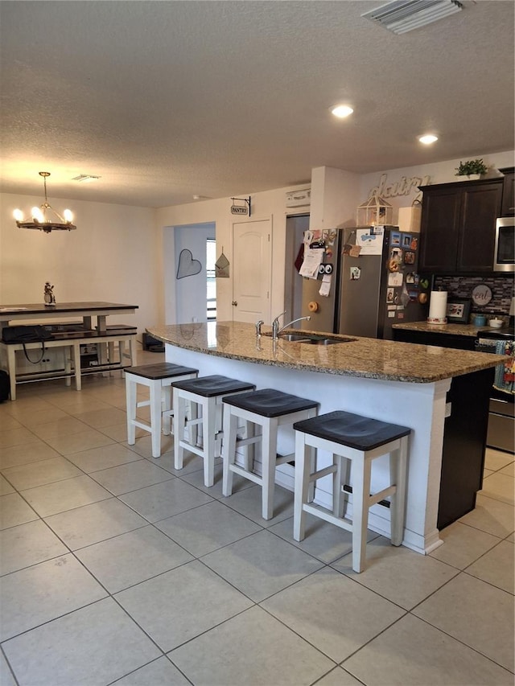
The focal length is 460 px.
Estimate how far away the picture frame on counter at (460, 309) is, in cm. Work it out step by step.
Opposite edges: (458, 299), (459, 323)
Actual span ≈ 23.3 cm
Span in pixels = √((459 − 458)² + (323 − 299)²) = 24 px
Distance from the camera = focal length × actual span / span in pixels = 460 × 23.3 / 24 = 446.6 cm
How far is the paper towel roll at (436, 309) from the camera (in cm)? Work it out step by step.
Opposite edges: (438, 290), (436, 324)
Actual span ≈ 32.4 cm
Span in pixels = √((438 − 436)² + (324 − 290)²) = 34 px
Distance from the camera = focal length × actual span / span in pixels = 460 × 32.4 / 34 = 438.4 cm
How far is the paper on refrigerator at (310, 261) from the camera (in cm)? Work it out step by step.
Opposite edges: (315, 248), (308, 278)
Actual span ≈ 31.2 cm
Span in pixels = √((315 − 308)² + (278 − 248)²) = 31 px
Distance from the camera = focal length × actual span / span in pixels = 460 × 31.2 / 31 = 463.0 cm
